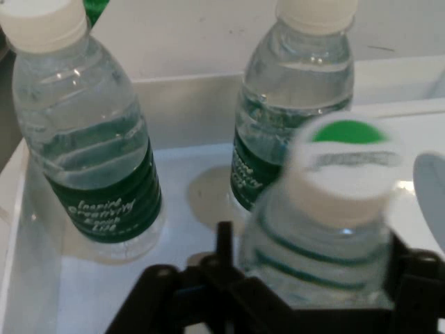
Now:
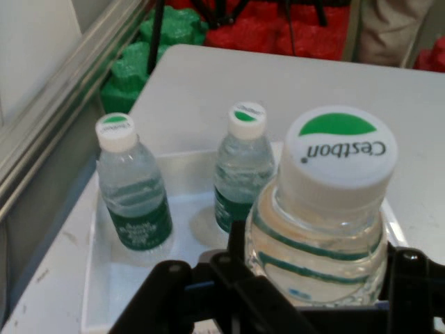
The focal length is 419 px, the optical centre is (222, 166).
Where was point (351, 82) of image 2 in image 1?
out of view
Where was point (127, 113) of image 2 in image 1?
hidden
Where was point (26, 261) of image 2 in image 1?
out of view
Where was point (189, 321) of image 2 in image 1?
on the gripper
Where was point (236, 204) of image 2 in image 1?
[272, 165]
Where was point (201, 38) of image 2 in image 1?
out of view
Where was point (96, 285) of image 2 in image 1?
[29, 307]
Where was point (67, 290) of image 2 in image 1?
out of view
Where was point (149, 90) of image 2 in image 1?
out of view
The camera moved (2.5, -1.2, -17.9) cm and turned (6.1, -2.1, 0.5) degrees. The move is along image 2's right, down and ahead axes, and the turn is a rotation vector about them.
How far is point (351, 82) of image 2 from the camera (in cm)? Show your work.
Same point in image 1: out of view, so can't triangulate
Depth: about 68.1 cm
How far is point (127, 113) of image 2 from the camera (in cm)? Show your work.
Same point in image 1: hidden, so can't triangulate
Depth: about 83.5 cm
